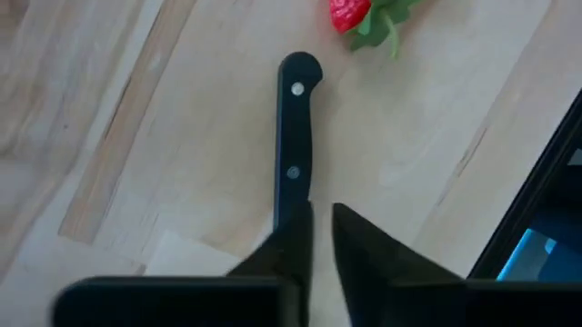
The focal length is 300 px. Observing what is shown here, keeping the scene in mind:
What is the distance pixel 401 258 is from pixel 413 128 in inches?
4.71

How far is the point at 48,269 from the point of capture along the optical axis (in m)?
0.143

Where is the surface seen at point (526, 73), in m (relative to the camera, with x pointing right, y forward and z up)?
(0.140, 0.174, 0.056)

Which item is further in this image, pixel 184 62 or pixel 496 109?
pixel 496 109

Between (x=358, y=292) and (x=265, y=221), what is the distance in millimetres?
94

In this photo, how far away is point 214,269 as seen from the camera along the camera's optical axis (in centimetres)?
16.1

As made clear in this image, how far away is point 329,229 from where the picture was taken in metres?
0.170

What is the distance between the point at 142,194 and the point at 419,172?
15.3 centimetres

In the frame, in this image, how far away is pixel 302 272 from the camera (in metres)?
0.061

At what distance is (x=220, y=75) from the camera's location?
0.460 ft

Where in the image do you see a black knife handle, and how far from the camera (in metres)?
(296, 136), 0.142 metres

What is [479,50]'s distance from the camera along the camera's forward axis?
0.165 metres

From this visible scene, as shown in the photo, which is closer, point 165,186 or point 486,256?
point 165,186

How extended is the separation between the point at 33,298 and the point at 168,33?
146 millimetres

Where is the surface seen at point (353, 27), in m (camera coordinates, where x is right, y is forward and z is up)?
(0.029, 0.138, 0.065)

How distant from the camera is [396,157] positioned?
169mm

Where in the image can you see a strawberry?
(348, 14)

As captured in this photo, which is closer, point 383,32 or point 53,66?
point 53,66

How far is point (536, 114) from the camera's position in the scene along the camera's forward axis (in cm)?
18.2
